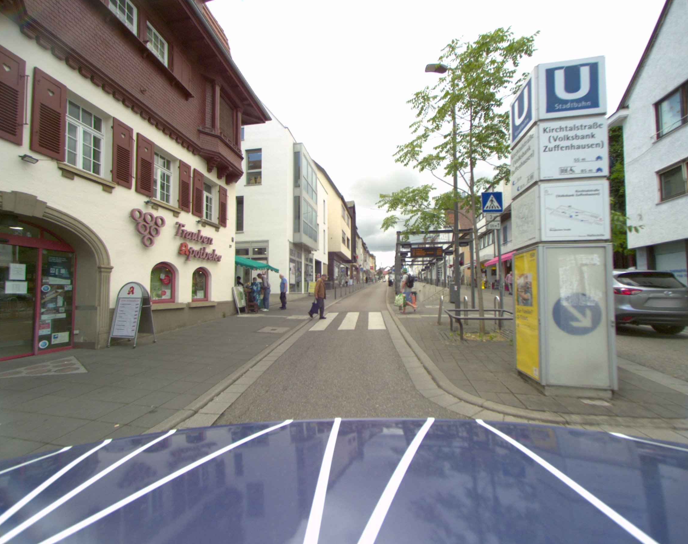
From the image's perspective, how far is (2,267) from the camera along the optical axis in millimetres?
7114

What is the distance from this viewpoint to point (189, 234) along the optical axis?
28.8 feet

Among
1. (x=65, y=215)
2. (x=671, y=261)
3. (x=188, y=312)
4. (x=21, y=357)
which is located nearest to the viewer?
(x=65, y=215)

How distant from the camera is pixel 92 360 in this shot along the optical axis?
5.41m

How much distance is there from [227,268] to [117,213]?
4599 mm

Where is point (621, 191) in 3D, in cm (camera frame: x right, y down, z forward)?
(1417, -409, 1453)

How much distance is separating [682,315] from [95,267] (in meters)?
12.6

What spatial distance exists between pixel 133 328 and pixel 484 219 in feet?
29.7

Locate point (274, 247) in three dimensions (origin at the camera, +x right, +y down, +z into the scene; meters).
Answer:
(-4.41, -1.55, 17.30)

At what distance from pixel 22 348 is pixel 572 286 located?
35.5 feet

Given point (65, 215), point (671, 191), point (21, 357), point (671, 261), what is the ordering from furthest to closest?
point (671, 191) → point (671, 261) → point (21, 357) → point (65, 215)

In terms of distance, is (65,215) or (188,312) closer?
(65,215)

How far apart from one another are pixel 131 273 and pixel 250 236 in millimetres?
11132

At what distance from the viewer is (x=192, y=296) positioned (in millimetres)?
9439

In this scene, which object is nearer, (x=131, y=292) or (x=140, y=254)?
(x=131, y=292)

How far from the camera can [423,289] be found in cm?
2800

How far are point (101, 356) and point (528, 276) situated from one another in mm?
8047

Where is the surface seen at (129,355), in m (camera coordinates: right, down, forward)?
(-4.67, 1.81, 5.82)

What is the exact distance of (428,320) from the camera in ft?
30.5

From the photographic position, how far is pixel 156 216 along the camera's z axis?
7518 mm

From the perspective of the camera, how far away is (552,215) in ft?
10.9

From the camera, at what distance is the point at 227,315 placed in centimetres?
1069

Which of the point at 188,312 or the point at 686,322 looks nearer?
the point at 686,322
